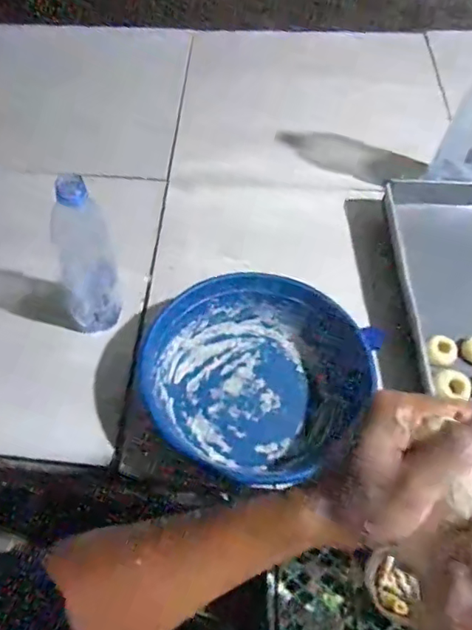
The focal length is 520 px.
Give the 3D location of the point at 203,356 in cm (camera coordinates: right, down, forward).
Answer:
(-4.4, 5.4, 69.1)

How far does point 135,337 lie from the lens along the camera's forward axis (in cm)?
73.0

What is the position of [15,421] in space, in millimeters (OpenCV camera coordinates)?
(-382, 184, 875)

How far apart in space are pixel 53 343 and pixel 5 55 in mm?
463

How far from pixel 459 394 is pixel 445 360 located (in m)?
0.05

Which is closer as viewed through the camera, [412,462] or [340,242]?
[412,462]

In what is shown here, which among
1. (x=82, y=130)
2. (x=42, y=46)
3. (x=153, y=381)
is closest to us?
(x=153, y=381)

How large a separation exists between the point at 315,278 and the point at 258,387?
21.1 centimetres

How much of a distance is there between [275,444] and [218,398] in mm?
90

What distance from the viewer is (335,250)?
811 mm

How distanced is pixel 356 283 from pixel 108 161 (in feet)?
1.68

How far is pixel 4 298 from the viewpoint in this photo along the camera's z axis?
825 mm

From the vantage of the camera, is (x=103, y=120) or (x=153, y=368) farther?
(x=103, y=120)

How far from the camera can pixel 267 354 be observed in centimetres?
70.5

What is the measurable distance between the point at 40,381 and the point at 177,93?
58.5cm

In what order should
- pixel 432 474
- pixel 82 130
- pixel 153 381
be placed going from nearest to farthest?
pixel 432 474 < pixel 153 381 < pixel 82 130

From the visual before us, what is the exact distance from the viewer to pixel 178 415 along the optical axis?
0.65 metres

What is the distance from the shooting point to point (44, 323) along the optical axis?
34.61 inches

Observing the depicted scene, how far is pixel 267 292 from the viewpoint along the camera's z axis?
2.302ft

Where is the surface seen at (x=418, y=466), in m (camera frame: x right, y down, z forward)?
(0.108, 0.090, 0.326)

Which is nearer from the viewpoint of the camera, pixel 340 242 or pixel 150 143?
pixel 340 242

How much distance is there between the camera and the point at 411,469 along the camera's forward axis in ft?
1.07

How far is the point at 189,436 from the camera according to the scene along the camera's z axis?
2.052 feet
